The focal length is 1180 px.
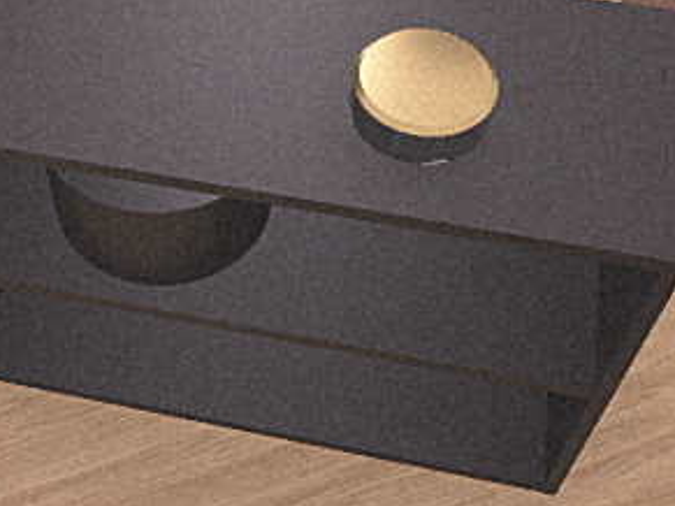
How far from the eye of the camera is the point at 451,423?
0.984 metres

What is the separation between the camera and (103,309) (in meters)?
1.012

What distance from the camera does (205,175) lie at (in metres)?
0.702

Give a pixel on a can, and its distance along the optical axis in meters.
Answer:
(423, 96), 0.702 meters

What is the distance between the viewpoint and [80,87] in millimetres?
732

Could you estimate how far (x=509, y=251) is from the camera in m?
0.884

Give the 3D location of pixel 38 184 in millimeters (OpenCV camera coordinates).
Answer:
(-228, -51, 883)

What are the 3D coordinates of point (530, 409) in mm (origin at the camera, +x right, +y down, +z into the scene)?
(151, 125, 997)

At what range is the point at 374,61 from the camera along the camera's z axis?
2.343 feet

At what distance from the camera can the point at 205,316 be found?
833mm

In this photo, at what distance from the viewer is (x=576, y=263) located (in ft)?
2.899
